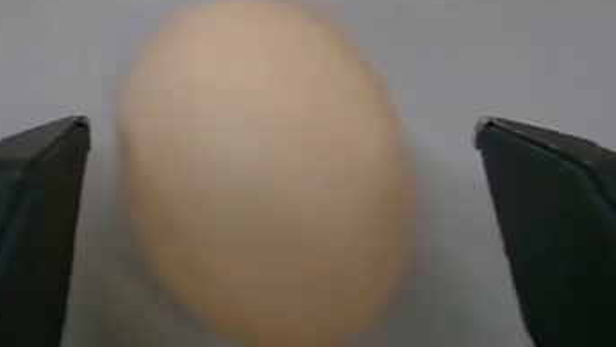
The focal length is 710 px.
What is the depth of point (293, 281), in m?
0.09
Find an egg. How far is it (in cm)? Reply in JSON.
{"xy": [270, 183], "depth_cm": 8.5}
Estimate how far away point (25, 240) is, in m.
0.07
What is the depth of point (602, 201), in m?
0.07
